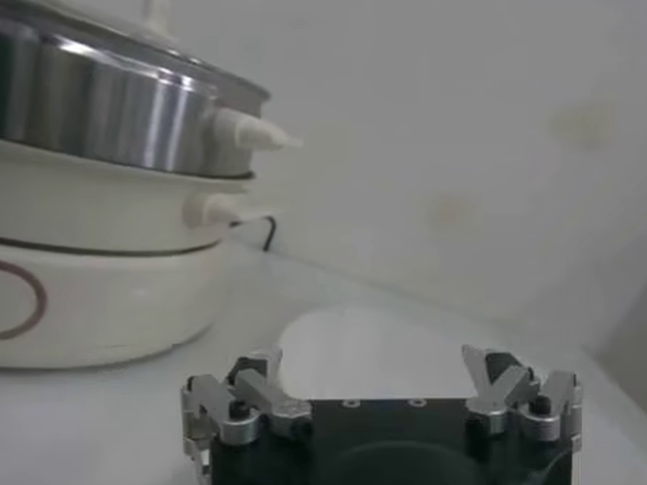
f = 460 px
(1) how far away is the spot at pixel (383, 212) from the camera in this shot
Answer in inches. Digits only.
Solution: 27.7
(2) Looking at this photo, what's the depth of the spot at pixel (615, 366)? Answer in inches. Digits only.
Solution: 26.6
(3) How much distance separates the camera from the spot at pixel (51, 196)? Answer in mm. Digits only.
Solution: 273
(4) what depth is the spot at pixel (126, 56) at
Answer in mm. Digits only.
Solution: 270
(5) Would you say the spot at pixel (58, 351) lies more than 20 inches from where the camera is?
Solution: no
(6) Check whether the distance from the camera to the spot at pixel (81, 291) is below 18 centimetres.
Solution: no
